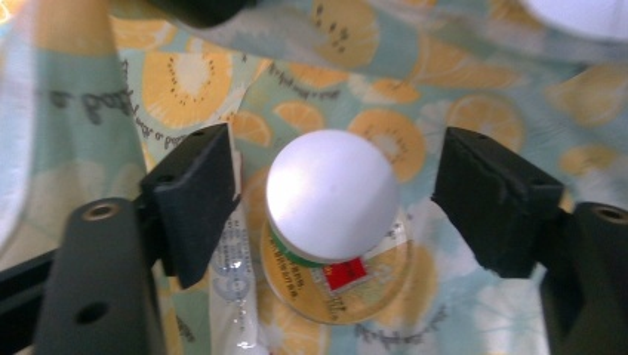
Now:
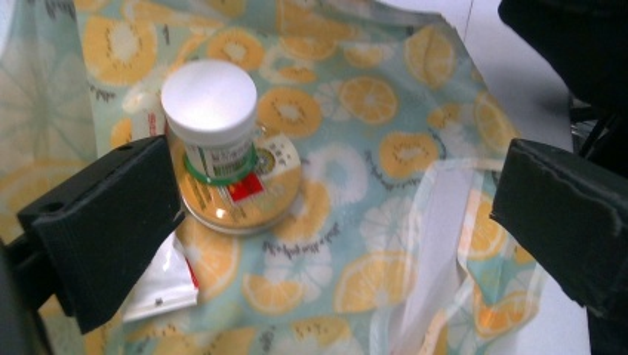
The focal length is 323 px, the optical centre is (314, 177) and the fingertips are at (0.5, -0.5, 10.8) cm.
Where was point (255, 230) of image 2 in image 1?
[353, 322]
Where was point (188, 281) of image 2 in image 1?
out of view
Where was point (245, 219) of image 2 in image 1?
[344, 314]
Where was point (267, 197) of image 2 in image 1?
[371, 284]
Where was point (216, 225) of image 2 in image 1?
[310, 319]
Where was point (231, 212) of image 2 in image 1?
[328, 303]
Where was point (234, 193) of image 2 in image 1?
[332, 277]
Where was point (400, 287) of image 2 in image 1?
out of view
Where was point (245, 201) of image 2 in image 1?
[345, 290]
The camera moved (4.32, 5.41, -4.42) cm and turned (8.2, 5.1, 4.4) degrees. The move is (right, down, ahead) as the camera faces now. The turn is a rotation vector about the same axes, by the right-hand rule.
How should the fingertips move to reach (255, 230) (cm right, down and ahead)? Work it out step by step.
Match in image 1: (353, 322)
Lens distortion: small
Corrected for the turn = (353, 322) rotated by (-8.2, -5.1, -4.4) degrees = (340, 377)
Disparity in y = 377 - 230 = 147 px
Pixels from centre = 377 - 177 = 200 px
Depth = (focal length · move down - pixels from centre · move ahead) / disparity = (323 · 5.41 - 200 · (-4.42)) / 147 = (1747.43 - (-884)) / 147 = 2631.43 / 147 = 17.9 cm
Right of the camera = (x - centre x) · depth / focal length = (255 - 314) · 17.9 / 323 = -3.3 cm
Down from the camera = (y - centre y) · depth / focal length = (230 - 177) · 17.9 / 323 = 2.9 cm
Offset = (right, down, depth) - fingertips = (-3.3, 2.9, 17.9) - (0.5, -0.5, 10.8) = (-3.8, 3.4, 7.1) cm
Would closing now pinch that exact spot? no
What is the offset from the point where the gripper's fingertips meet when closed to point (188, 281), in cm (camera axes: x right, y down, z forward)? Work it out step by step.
Match in image 1: out of view, so can't triangulate
Depth ≈ 16.3 cm
Right of the camera = (x - centre x) · depth / focal length = (188 - 314) · 16.3 / 323 = -6.4 cm
Down from the camera = (y - centre y) · depth / focal length = (281 - 177) · 16.3 / 323 = 5.2 cm
Offset = (right, down, depth) - fingertips = (-6.4, 5.2, 16.3) - (0.5, -0.5, 10.8) = (-6.9, 5.7, 5.5) cm
Would closing now pinch that exact spot? no
